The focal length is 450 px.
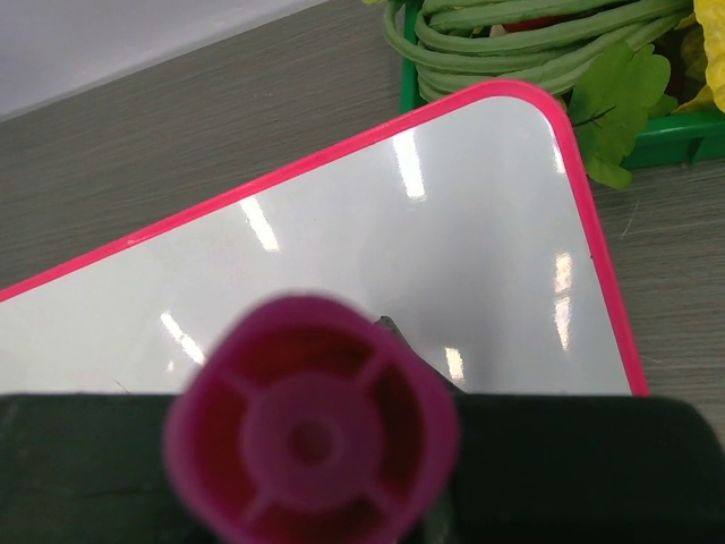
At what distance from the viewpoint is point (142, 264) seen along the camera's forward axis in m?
0.21

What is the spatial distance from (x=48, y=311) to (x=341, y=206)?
177 millimetres

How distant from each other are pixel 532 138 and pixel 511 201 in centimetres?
2.3

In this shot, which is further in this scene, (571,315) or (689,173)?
(689,173)

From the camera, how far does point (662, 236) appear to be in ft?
0.94

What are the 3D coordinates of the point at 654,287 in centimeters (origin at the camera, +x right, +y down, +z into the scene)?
(18.4, 1.0, 27.9)

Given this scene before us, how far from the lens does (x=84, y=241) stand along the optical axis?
0.52 metres

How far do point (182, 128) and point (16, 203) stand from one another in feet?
0.96

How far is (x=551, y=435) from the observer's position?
38mm

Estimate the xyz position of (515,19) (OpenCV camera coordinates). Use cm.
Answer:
(9.3, -15.4, 26.9)

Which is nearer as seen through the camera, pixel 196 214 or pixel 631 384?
pixel 631 384

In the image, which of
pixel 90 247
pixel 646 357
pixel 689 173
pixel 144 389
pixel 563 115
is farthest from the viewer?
pixel 90 247

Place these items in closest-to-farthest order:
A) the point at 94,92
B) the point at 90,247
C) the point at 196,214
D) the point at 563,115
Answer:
the point at 563,115 → the point at 196,214 → the point at 90,247 → the point at 94,92

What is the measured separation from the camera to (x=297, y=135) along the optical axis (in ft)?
1.45

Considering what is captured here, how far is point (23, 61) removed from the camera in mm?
635

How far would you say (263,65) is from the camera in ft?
1.62

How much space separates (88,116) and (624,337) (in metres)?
0.69

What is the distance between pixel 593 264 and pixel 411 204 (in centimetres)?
7.2

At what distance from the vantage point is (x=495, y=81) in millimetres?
159

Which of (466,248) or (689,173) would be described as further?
(689,173)

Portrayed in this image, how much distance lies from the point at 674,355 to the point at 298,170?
24.7 centimetres

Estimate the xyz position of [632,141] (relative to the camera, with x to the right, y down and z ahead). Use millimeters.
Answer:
(126, -61, 206)

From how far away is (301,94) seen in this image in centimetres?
45.6
